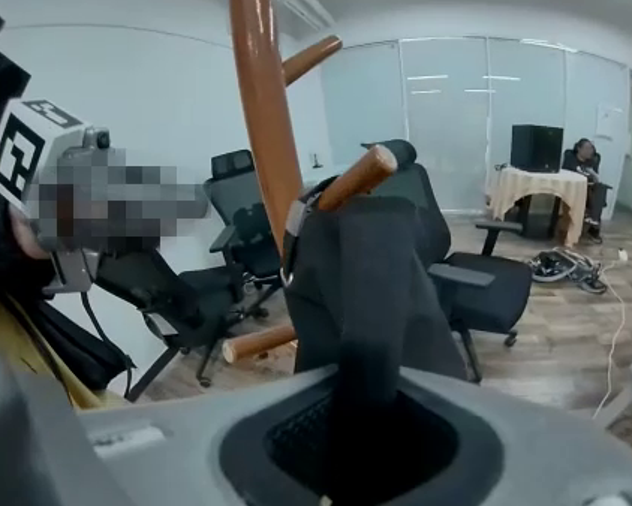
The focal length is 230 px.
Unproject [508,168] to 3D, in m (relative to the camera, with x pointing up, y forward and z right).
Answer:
(0.930, 1.753, 1.997)

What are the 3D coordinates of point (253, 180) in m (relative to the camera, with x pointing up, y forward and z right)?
(0.548, 1.711, -0.486)

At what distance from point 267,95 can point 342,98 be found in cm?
324.7

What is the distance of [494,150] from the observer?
83.01 inches

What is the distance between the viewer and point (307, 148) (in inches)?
120.70

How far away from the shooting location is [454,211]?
270.0cm

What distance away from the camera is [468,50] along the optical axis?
170.3 centimetres

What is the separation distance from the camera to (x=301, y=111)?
2796 millimetres

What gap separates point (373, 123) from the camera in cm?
268.0

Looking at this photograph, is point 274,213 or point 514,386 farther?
point 514,386

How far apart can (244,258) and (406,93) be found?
2652 millimetres

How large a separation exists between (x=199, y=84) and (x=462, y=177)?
3045mm

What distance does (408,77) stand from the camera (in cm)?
219.2

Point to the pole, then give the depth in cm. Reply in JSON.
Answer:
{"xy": [259, 90], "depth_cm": 12.7}

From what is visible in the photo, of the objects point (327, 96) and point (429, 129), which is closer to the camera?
point (429, 129)

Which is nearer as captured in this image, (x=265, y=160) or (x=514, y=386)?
(x=265, y=160)

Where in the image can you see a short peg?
(355,177)

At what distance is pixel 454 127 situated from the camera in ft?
7.326

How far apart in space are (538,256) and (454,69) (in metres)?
2.362
